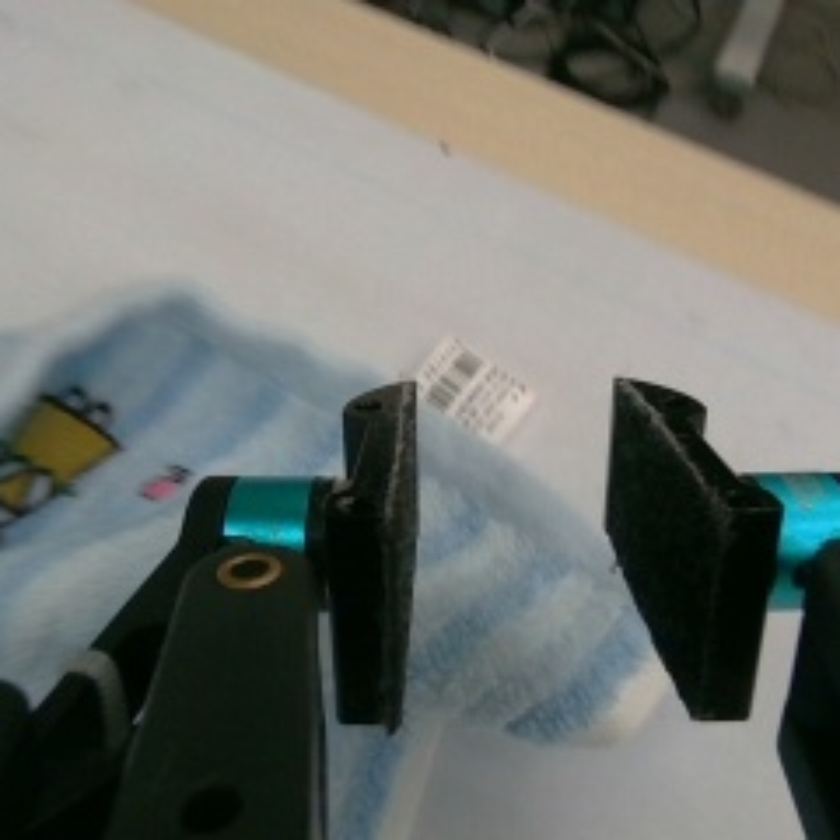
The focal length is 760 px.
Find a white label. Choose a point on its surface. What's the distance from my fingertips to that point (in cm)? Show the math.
Where the fingertips would meet: pixel (496, 463), depth ≈ 11.2 cm
White label: pixel (477, 390), depth ≈ 18.1 cm
Forward = object depth − fingertip depth = 18.1 − 11.2 = 6.9 cm
Right of the fingertips ≈ 0.1 cm
Down from the fingertips ≈ -1.3 cm
Distance = √(forward² + right² + down²) = √(6.9² + 0.1² + (-1.3)²) = 7.0 cm
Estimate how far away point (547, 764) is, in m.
0.138
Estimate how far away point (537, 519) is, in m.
0.164
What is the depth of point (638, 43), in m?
1.383
